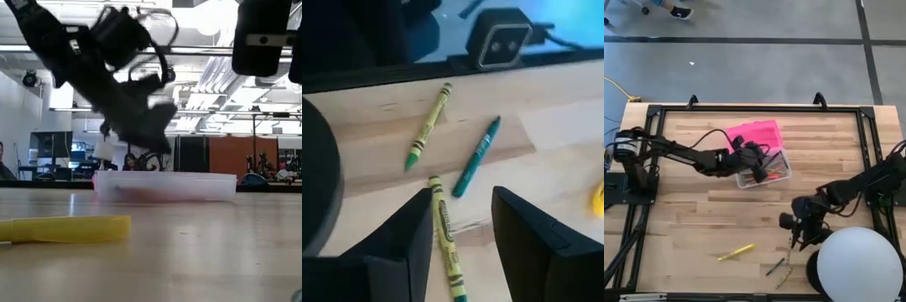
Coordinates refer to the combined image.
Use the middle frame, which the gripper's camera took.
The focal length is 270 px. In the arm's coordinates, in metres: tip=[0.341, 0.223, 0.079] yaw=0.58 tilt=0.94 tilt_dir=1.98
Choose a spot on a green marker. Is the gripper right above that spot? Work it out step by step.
Green marker: at (477, 155)
Spot straight below the gripper: (423, 247)
Error right in the picture ~ 0.041 m
Error up in the picture ~ 0.071 m
Picture right, in the arm's axes = (cos(yaw), sin(yaw)) = (cos(0.58), sin(0.58)) = (0.836, 0.548)
Picture up, in the arm's axes = (-sin(yaw), cos(yaw)) = (-0.548, 0.836)
Move = error right * picture right + error up * picture up = 0.041 * (0.836, 0.548) + 0.071 * (-0.548, 0.836) = (-0.005, 0.082) m
Goal = tip + move = (0.341, 0.223) + (-0.005, 0.082) = (0.336, 0.305) m
Distance to move = sqrt((-0.005)**2 + 0.082**2) = 0.082 m
Lined up (within 0.02 m)? 0.082 >= 0.02, so no
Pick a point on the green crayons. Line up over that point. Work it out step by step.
Green crayons: at (429, 126)
Spot straight below the gripper: (423, 247)
Error right in the picture ~ 0.001 m
Error up in the picture ~ 0.095 m
Picture right, in the arm's axes = (cos(yaw), sin(yaw)) = (cos(0.58), sin(0.58)) = (0.836, 0.548)
Picture up, in the arm's axes = (-sin(yaw), cos(yaw)) = (-0.548, 0.836)
Move = error right * picture right + error up * picture up = 0.001 * (0.836, 0.548) + 0.095 * (-0.548, 0.836) = (-0.051, 0.080) m
Goal = tip + move = (0.341, 0.223) + (-0.051, 0.080) = (0.290, 0.303) m
Distance to move = sqrt((-0.051)**2 + 0.080**2) = 0.095 m
Lined up already (within 0.02 m)? 0.095 >= 0.02, so no
